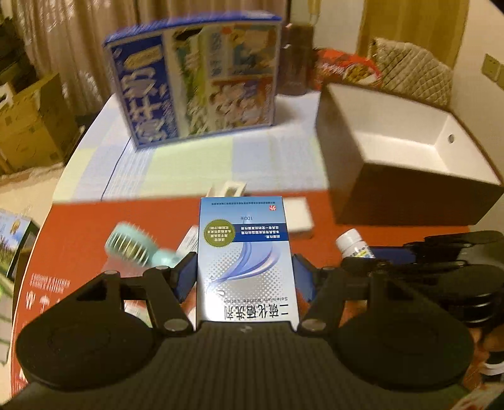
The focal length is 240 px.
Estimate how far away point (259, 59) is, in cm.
33.8
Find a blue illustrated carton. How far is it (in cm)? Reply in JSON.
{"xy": [245, 275], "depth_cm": 12.9}
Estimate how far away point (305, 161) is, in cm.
40.0
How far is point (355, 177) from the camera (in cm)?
25.1
